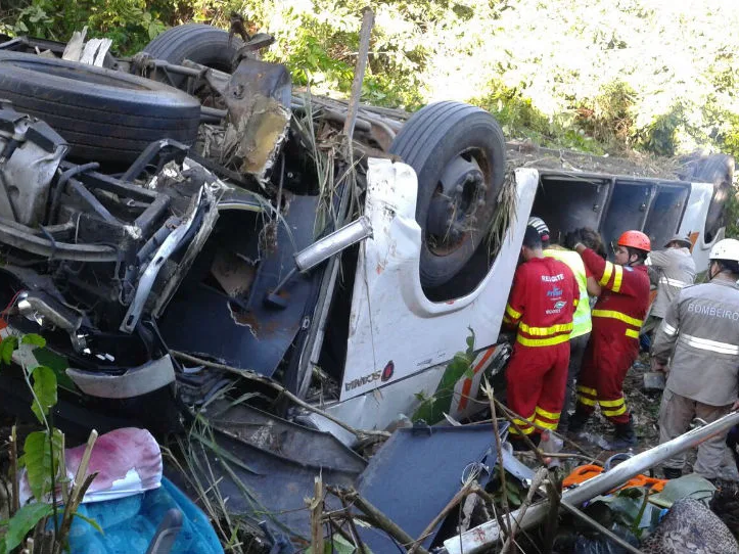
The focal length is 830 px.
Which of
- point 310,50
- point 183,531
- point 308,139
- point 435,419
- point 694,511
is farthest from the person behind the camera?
point 310,50

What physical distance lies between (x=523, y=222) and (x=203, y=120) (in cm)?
182

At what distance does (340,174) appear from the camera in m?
3.45

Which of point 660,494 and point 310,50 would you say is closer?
point 660,494

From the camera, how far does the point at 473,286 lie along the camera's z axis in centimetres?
451

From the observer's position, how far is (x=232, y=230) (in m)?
3.32

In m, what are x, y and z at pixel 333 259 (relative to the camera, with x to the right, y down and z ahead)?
(-0.14, -0.07, 3.32)

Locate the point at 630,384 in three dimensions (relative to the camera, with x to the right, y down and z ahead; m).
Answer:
(2.07, 0.86, 6.61)

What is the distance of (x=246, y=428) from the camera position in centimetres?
308

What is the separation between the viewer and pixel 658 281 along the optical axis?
21.7ft

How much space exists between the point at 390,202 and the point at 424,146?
0.39m

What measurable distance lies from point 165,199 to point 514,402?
9.68 feet

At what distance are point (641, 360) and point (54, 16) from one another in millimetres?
6191

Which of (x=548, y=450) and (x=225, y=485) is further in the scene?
(x=548, y=450)

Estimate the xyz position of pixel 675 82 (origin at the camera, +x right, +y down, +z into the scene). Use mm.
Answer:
(3936, -2508, 10707)

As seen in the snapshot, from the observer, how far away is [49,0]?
7732 mm

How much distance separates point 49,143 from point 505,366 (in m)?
3.39

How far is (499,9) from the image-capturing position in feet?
35.8

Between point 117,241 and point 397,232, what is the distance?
142cm

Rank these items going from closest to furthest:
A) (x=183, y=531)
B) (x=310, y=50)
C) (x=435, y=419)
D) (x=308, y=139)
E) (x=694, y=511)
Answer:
(x=183, y=531) → (x=694, y=511) → (x=308, y=139) → (x=435, y=419) → (x=310, y=50)

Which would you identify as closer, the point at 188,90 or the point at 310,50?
the point at 188,90

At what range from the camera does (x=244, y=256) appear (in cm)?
330

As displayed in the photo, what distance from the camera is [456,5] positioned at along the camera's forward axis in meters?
11.0
